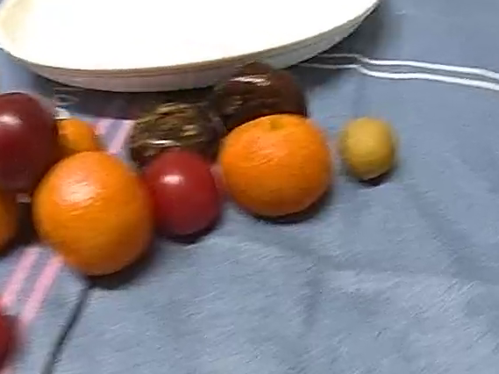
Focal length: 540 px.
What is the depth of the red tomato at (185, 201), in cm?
21.5
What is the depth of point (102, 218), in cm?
18.1
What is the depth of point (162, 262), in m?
0.208
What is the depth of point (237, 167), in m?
0.207
